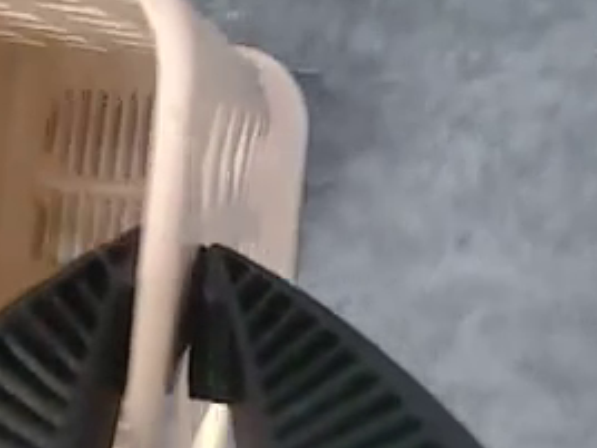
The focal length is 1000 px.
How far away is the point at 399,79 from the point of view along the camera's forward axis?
0.803 feet

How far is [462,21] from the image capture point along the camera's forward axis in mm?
243

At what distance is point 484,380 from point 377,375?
15.0 centimetres

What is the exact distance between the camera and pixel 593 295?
0.25m

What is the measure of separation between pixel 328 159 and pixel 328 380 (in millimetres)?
146

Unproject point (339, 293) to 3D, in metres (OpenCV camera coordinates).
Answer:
(0.010, 0.017, 0.250)

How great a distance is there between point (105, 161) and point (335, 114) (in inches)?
2.31

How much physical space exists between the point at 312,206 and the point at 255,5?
52 millimetres

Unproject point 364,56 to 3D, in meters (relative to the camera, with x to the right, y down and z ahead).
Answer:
(0.016, -0.041, 0.245)

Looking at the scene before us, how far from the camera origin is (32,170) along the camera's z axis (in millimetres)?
253

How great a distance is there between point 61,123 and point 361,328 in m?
0.09

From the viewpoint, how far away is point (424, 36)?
0.24 metres

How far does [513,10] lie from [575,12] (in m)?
0.01

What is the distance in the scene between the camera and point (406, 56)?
24.4 centimetres

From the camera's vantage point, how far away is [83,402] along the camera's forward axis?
102 mm

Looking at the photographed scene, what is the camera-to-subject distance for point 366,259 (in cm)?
24.8

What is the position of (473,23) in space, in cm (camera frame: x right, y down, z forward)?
(4.3, -4.9, 24.2)

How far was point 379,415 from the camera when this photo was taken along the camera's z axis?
0.10m
